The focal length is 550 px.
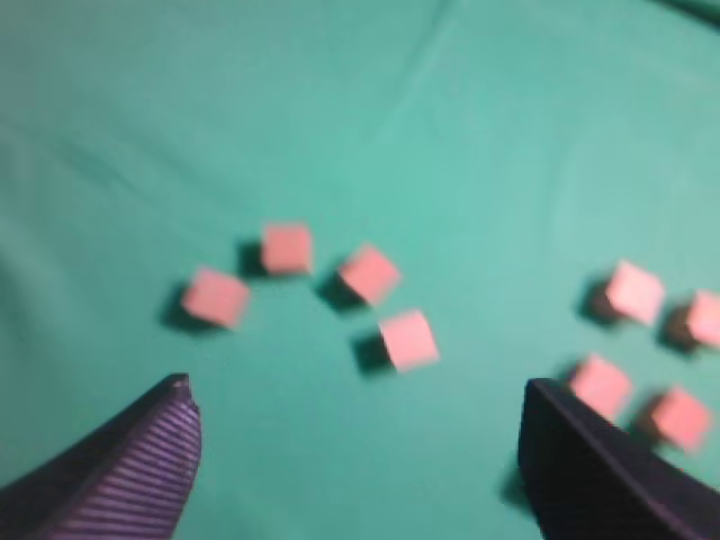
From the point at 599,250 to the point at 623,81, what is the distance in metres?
0.15

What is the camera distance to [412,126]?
1.410 feet

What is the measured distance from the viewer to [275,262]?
1.243ft

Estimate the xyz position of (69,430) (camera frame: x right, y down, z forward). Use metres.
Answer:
(-0.191, 0.117, 0.362)

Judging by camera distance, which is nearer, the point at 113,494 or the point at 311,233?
the point at 113,494

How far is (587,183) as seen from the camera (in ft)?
1.39

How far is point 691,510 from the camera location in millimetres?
71

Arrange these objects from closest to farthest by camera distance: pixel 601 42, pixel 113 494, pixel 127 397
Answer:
pixel 113 494 → pixel 127 397 → pixel 601 42

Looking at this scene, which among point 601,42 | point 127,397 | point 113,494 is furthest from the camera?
point 601,42

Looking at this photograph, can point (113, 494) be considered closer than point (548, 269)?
Yes

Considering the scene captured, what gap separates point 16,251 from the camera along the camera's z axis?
15.39 inches

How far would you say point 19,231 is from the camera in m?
0.40

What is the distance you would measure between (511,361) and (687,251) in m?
0.16

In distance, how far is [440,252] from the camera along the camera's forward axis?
1.322 ft

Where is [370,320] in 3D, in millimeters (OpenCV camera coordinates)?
(6, 50, 390)

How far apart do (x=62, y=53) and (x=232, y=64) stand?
0.426 feet

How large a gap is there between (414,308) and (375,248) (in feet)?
0.17

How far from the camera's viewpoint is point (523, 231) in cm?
41.1

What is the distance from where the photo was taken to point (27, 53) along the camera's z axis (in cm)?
42.9

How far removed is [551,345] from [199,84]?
32.8cm

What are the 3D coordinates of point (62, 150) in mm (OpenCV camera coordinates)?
(-222, -73, 411)

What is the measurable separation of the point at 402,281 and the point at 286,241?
88 millimetres

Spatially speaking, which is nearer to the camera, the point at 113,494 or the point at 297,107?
the point at 113,494
